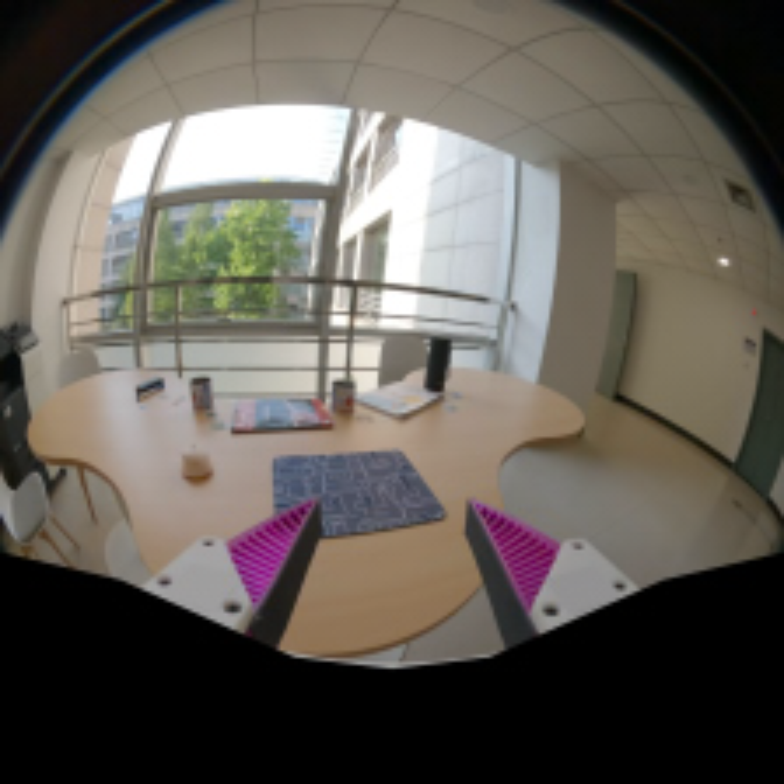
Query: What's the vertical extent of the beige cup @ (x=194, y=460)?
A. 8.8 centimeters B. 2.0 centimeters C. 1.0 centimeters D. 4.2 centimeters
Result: D.
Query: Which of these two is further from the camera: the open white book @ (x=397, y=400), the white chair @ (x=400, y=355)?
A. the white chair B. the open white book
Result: A.
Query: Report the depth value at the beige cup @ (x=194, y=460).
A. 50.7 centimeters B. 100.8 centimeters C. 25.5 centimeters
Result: A.
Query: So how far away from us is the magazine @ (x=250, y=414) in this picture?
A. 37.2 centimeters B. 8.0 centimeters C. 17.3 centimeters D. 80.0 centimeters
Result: D.
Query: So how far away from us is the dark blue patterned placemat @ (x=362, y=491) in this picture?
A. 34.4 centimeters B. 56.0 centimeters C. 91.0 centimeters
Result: B.
